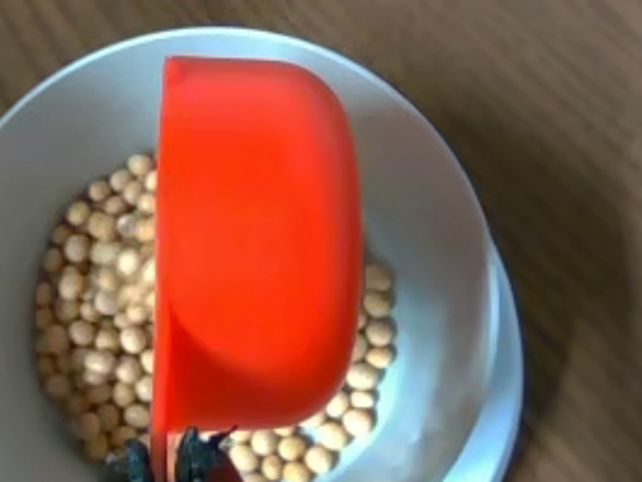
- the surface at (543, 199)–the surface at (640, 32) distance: 6.1 cm
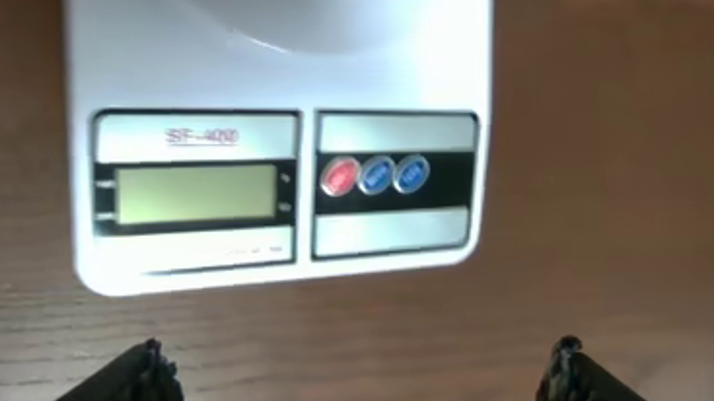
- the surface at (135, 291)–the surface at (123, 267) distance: 0.9 cm
